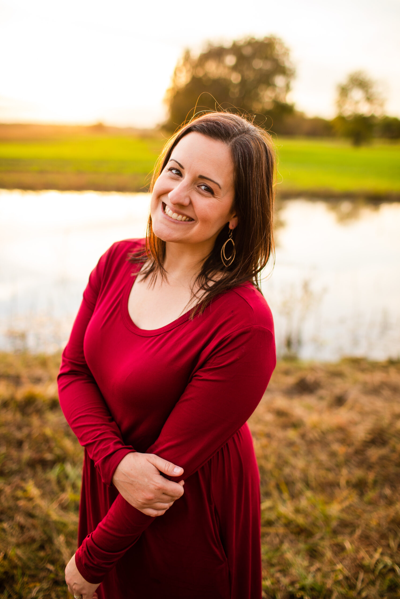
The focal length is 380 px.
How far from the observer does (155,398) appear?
1096mm

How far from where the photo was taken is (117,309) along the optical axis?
128 centimetres

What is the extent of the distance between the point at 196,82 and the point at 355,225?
16.6 meters

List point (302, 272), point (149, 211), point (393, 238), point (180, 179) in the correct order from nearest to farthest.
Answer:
1. point (180, 179)
2. point (149, 211)
3. point (302, 272)
4. point (393, 238)

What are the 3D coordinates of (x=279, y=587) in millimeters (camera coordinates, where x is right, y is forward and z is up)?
(401, 1918, -1447)

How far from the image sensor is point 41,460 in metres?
2.65

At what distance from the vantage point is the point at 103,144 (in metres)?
31.0

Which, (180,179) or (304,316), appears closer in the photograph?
(180,179)

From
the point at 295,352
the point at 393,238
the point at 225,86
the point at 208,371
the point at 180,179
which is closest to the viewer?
the point at 208,371

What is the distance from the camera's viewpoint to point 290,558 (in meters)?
2.07

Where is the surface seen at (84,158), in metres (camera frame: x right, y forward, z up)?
(-6.33, 21.00, 7.76)

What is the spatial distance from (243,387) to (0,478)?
2.18 m

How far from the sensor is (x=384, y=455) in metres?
2.90

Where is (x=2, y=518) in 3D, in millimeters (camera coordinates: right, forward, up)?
(-1110, 2148, -1235)

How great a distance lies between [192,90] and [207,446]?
87.2 feet

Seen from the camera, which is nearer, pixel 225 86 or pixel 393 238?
pixel 393 238

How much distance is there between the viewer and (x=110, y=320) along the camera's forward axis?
1.25 m

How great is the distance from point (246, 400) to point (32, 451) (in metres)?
2.27

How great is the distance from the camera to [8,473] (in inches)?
97.9

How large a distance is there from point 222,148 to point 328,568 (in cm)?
215

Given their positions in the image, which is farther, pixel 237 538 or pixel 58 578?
pixel 58 578

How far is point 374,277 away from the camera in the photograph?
882 cm

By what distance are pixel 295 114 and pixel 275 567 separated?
36759 mm
